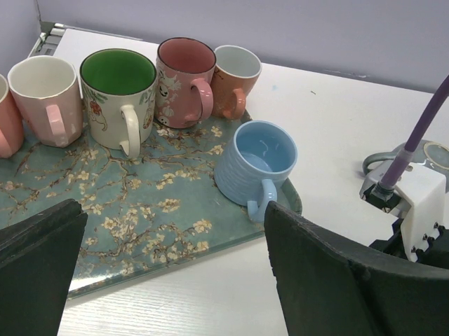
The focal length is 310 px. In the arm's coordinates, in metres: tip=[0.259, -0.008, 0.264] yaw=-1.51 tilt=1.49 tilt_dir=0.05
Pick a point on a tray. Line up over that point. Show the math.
Tray: pixel (164, 220)
Spot straight below the gripper: (147, 305)
Offset right in the picture ≈ 0.015 m
Offset up in the picture ≈ 0.109 m
Picture right, in the arm's axes = (cos(yaw), sin(yaw)) = (cos(-1.51), sin(-1.51)) = (0.061, -0.998)
Picture up, in the arm's axes = (-sin(yaw), cos(yaw)) = (0.998, 0.061)
Move = offset right · picture right + offset up · picture up = 0.015 · (0.061, -0.998) + 0.109 · (0.998, 0.061) = (0.110, -0.008) m
Target = tip + move = (0.259, -0.008) + (0.110, -0.008) = (0.369, -0.016) m
Length of the move = √(0.110² + (-0.008)²) = 0.110 m
Already lined up (within 0.02 m)? 0.110 ≥ 0.02, so no
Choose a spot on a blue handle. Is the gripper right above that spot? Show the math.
Blue handle: pixel (270, 192)
Spot straight below the gripper: (147, 305)
Offset right in the picture ≈ 0.139 m
Offset up in the picture ≈ 0.122 m
Picture right, in the arm's axes = (cos(yaw), sin(yaw)) = (cos(-1.51), sin(-1.51)) = (0.061, -0.998)
Picture up, in the arm's axes = (-sin(yaw), cos(yaw)) = (0.998, 0.061)
Move = offset right · picture right + offset up · picture up = 0.139 · (0.061, -0.998) + 0.122 · (0.998, 0.061) = (0.130, -0.131) m
Target = tip + move = (0.259, -0.008) + (0.130, -0.131) = (0.389, -0.139) m
Length of the move = √(0.130² + (-0.131)²) = 0.185 m
Lined up (within 0.02 m)? 0.185 ≥ 0.02, so no
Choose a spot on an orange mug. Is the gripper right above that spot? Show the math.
Orange mug: pixel (238, 66)
Spot straight below the gripper: (147, 305)
Offset right in the picture ≈ 0.116 m
Offset up in the picture ≈ 0.347 m
Picture right, in the arm's axes = (cos(yaw), sin(yaw)) = (cos(-1.51), sin(-1.51)) = (0.061, -0.998)
Picture up, in the arm's axes = (-sin(yaw), cos(yaw)) = (0.998, 0.061)
Move = offset right · picture right + offset up · picture up = 0.116 · (0.061, -0.998) + 0.347 · (0.998, 0.061) = (0.353, -0.095) m
Target = tip + move = (0.259, -0.008) + (0.353, -0.095) = (0.612, -0.103) m
Length of the move = √(0.353² + (-0.095)²) = 0.366 m
Lined up (within 0.02 m)? 0.366 ≥ 0.02, so no
